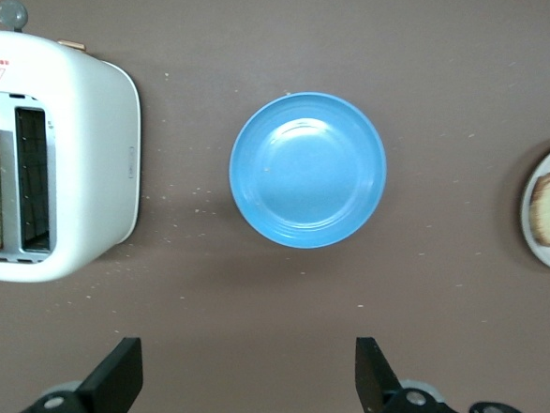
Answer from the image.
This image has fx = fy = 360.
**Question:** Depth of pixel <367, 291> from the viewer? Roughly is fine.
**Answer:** 0.52 metres

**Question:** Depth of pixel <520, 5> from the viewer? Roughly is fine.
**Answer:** 0.46 metres

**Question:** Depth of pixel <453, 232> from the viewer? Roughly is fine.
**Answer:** 0.51 metres

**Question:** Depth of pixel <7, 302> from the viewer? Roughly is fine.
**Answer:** 0.50 metres

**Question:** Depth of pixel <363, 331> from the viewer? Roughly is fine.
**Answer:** 0.54 metres

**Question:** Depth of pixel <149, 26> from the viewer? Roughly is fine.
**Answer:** 0.44 metres

